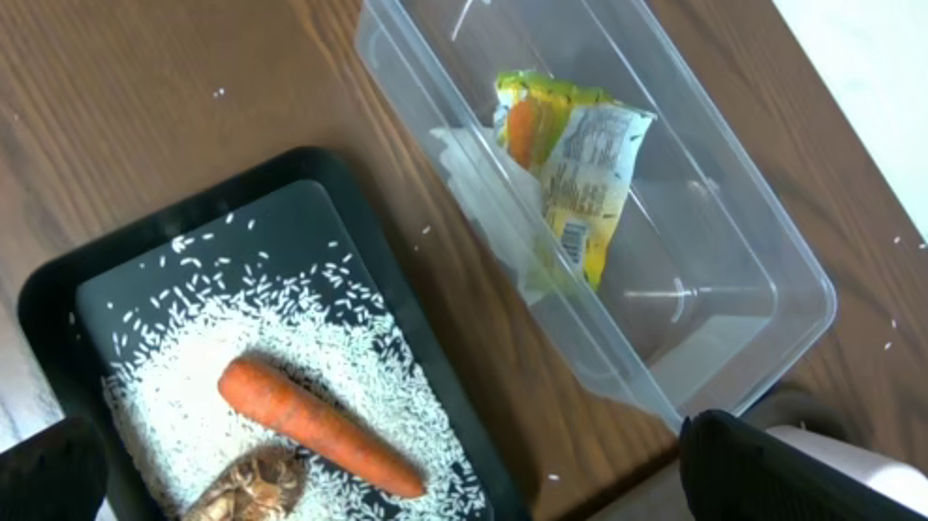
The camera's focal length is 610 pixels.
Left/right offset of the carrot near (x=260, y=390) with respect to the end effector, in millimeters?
left 73 millimeters
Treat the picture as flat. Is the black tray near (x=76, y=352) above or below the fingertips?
above
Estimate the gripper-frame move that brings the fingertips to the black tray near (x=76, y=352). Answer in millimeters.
left 177 millimeters, then down 137 millimeters, then forward 201 millimeters
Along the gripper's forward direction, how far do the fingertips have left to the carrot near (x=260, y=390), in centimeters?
about 19 centimeters
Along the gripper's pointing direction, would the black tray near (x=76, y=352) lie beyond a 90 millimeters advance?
yes
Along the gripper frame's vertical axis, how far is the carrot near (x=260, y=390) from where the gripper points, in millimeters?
down 152 millimeters
